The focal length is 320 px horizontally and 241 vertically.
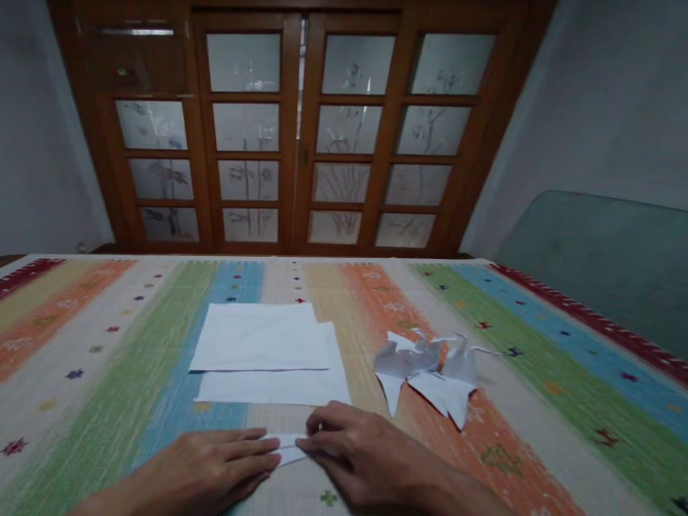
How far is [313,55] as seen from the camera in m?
1.738

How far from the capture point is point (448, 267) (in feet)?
3.198

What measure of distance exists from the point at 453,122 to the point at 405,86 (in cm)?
43.5

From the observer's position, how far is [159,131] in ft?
5.938

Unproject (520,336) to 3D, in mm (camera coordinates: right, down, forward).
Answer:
(316, 193, 671)

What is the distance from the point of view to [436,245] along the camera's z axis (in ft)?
9.416

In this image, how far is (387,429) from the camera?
0.348 m

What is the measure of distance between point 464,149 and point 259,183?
1.372 meters

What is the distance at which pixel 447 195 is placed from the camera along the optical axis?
2.520 m

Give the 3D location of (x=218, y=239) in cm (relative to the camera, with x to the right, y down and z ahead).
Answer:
(-99.5, -19.3, 240.9)

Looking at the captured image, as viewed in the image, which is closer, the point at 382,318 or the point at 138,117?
the point at 382,318

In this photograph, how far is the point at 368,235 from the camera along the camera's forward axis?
252.2cm

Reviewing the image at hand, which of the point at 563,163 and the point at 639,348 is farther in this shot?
the point at 563,163

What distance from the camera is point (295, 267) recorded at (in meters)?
0.846

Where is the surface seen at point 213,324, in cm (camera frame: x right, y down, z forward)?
(-24.1, 16.4, 55.8)

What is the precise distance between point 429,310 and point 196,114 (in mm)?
2014

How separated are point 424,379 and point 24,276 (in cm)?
92.3

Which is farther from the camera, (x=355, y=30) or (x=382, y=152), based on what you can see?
(x=382, y=152)

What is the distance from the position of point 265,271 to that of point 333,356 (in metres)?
0.376

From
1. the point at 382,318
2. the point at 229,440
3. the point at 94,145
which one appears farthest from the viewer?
the point at 94,145

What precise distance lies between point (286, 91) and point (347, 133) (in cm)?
48.2

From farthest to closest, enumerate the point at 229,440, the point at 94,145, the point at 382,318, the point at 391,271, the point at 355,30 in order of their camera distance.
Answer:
the point at 94,145
the point at 355,30
the point at 391,271
the point at 382,318
the point at 229,440

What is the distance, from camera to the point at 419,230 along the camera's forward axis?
2656 millimetres
